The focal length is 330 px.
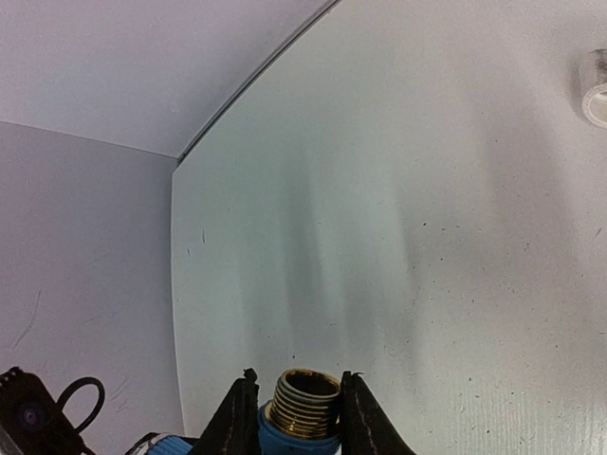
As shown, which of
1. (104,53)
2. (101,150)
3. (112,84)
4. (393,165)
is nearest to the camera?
(393,165)

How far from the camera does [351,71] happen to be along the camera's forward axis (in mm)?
302

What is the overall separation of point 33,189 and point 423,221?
63.8 centimetres

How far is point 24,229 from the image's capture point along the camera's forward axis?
1.455ft

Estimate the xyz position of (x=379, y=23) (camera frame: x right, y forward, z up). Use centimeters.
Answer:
(8.4, 27.9, 20.7)

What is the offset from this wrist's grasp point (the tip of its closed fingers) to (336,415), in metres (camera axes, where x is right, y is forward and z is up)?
(0.009, -0.013, -0.001)

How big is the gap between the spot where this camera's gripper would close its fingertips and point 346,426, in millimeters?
21

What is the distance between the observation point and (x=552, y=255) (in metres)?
0.153

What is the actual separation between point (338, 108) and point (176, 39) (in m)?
0.278

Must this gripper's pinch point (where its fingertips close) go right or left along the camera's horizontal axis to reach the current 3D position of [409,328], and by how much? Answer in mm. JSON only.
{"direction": "right", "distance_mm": 80}

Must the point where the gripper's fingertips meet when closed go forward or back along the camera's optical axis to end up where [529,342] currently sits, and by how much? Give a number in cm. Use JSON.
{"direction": "forward", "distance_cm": 6.1}

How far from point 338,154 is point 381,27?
140 mm

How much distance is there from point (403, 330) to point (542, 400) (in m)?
0.115

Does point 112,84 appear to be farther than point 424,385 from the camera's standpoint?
Yes

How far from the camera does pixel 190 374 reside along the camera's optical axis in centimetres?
50.0

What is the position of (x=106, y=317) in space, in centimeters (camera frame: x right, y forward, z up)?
(-34.1, 50.5, -16.0)

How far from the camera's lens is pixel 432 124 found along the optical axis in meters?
0.228

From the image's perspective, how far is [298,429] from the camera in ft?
0.254

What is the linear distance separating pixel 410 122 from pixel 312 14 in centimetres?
25.9

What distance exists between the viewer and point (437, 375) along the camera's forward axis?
0.199 meters

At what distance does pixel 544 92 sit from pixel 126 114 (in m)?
0.622

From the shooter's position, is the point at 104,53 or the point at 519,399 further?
the point at 104,53

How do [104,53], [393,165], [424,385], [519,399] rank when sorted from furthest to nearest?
[104,53]
[393,165]
[424,385]
[519,399]

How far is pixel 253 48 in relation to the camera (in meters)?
0.436

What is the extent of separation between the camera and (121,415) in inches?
18.11

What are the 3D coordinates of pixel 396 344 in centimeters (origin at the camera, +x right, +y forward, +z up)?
(7.6, 22.9, -8.8)
